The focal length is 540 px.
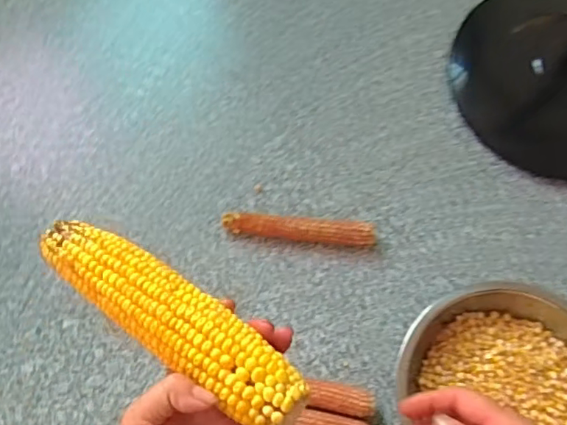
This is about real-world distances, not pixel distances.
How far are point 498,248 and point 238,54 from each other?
52.8 centimetres

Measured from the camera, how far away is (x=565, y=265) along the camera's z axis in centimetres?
78.1

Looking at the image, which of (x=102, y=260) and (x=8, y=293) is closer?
(x=102, y=260)

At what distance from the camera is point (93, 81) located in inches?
36.14

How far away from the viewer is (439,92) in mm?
893

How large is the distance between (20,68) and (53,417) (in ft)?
1.865

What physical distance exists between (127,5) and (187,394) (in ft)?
2.787

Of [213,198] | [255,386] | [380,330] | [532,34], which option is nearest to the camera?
[255,386]

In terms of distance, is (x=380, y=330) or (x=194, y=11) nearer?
(x=380, y=330)

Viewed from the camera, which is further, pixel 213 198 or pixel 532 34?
pixel 532 34

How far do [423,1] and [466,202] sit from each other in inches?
15.47

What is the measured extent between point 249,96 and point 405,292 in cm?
40.1

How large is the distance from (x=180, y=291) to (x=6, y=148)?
677 millimetres

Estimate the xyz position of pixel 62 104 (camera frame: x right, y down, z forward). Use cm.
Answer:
(-35.9, -17.6, 90.1)

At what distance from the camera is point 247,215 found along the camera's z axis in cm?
79.0

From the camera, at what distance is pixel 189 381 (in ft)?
1.020

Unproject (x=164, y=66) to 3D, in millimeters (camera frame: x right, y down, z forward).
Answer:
(-199, -245, 926)

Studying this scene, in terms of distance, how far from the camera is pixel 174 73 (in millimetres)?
919

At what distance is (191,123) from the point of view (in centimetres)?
88.0

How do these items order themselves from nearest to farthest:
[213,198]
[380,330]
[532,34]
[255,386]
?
1. [255,386]
2. [380,330]
3. [213,198]
4. [532,34]

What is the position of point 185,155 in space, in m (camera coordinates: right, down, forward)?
(-0.154, -0.089, 0.858)

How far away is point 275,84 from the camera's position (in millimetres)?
901

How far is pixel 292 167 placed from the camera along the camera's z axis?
849mm
